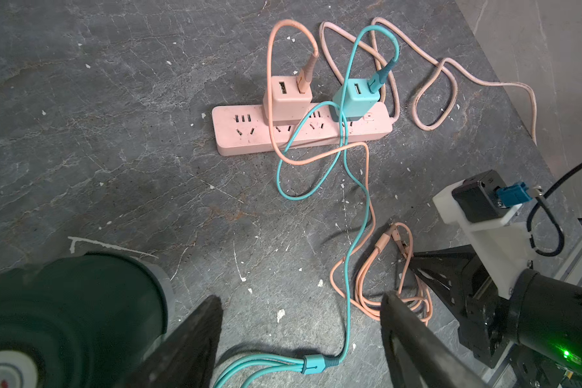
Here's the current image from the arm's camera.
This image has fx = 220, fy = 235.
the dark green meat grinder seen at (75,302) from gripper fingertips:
9.9 cm.
